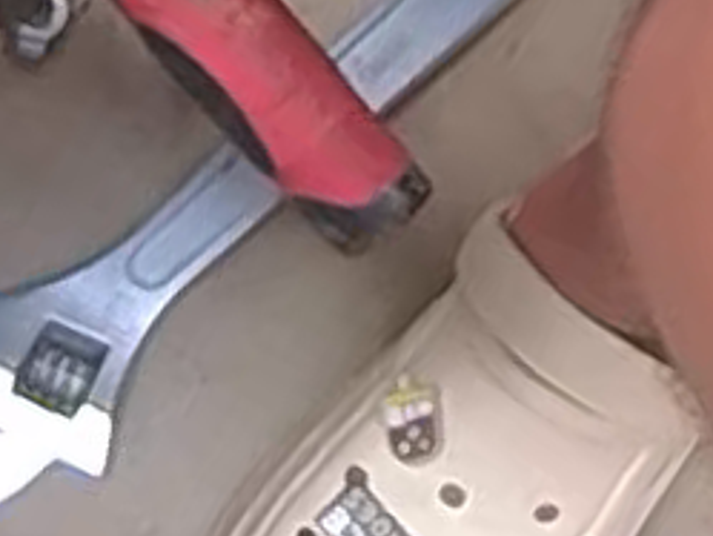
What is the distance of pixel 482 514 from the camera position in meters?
0.604

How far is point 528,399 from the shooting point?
598mm

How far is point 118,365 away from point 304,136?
28.6 cm

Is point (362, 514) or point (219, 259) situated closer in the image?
point (362, 514)

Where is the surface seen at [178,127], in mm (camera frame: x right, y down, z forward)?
(-70, -55, 683)

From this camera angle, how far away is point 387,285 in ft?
2.242

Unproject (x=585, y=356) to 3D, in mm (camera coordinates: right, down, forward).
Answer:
(76, 30, 595)

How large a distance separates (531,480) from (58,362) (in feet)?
0.585

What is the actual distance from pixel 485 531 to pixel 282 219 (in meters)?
0.146

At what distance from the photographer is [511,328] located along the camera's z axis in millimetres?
592

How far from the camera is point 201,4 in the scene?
14.74 inches

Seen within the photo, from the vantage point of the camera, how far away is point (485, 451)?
598 millimetres

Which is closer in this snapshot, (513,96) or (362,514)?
(362,514)

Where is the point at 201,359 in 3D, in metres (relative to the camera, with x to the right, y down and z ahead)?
(-0.059, 0.035, 0.664)

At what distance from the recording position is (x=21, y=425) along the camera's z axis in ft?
2.092

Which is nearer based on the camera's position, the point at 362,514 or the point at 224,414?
the point at 362,514

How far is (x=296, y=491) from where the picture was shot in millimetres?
615

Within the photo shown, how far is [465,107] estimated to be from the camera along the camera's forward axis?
697 millimetres

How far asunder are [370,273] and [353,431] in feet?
0.289

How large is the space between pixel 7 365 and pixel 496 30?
9.21 inches
